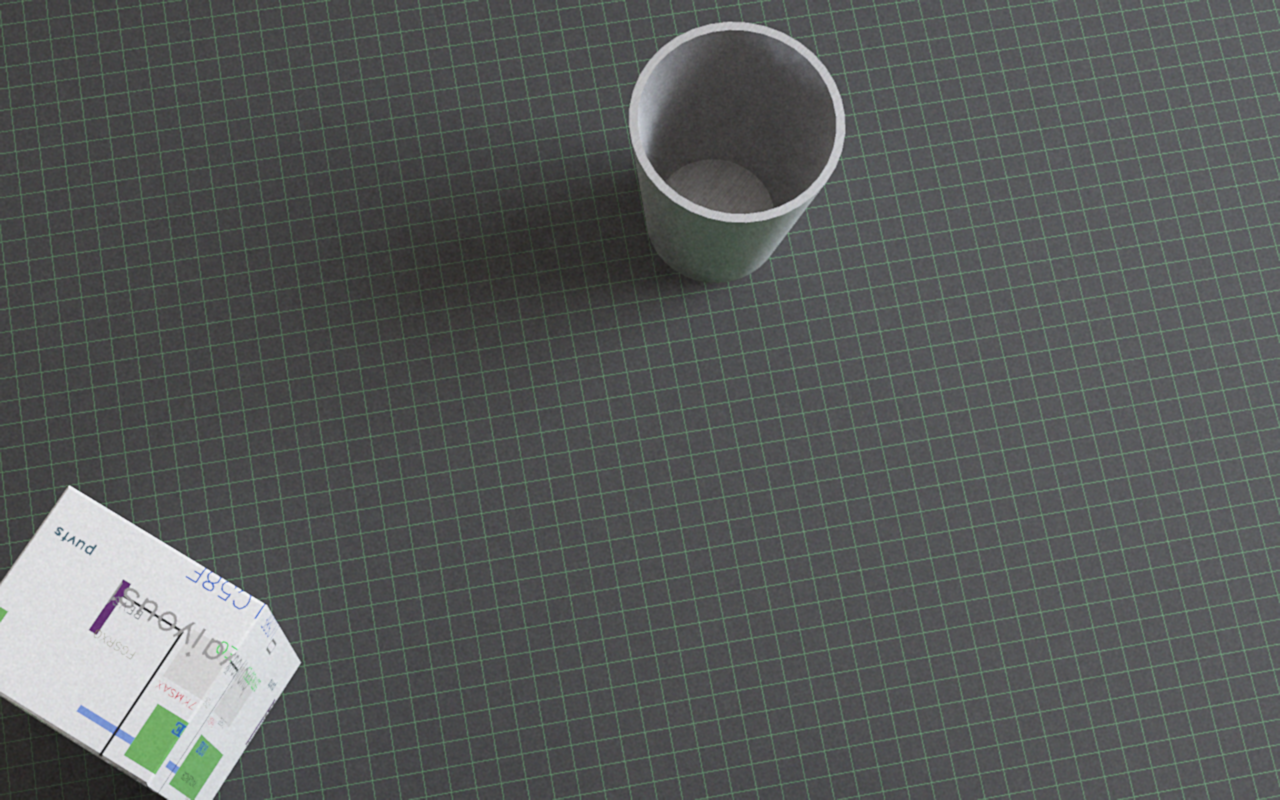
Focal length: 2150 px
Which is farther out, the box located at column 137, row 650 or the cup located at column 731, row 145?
cup
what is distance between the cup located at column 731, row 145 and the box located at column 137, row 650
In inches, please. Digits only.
12.4
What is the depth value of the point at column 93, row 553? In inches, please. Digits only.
27.3
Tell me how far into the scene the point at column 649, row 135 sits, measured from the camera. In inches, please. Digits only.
31.7
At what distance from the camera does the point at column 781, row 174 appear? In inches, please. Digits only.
33.1
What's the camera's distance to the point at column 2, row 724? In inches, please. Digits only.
31.1
